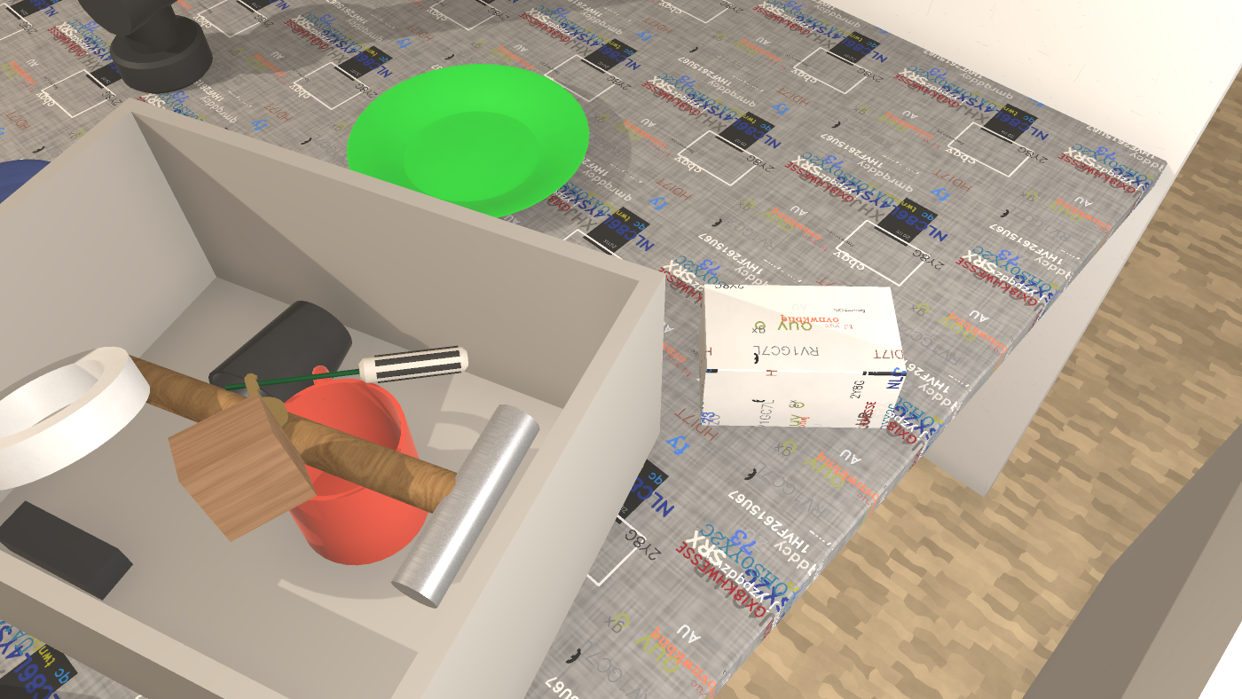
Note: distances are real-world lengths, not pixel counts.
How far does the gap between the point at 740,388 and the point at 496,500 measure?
214mm

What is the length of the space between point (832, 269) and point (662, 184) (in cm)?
17.1

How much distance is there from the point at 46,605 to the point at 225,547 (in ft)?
0.655

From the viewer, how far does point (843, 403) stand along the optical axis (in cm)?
66.1

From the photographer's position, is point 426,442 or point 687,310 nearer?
point 426,442

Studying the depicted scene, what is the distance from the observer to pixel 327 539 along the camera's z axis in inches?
23.44

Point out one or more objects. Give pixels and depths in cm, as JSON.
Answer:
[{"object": "screwdriver", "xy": [391, 367], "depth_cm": 59.7}]

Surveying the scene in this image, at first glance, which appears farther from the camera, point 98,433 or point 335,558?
point 335,558

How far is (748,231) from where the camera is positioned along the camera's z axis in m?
0.808

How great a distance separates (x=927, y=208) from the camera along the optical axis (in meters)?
0.822

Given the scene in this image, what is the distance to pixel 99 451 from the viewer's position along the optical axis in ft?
2.223

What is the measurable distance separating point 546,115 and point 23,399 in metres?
0.491

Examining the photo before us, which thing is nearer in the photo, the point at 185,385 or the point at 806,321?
the point at 185,385

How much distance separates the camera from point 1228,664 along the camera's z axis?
433mm

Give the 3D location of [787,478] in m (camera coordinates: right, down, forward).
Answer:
(0.115, 0.089, 0.661)

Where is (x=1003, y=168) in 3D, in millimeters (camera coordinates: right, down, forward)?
(341, -161, 851)

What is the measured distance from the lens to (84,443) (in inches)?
20.67

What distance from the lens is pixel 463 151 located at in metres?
0.868
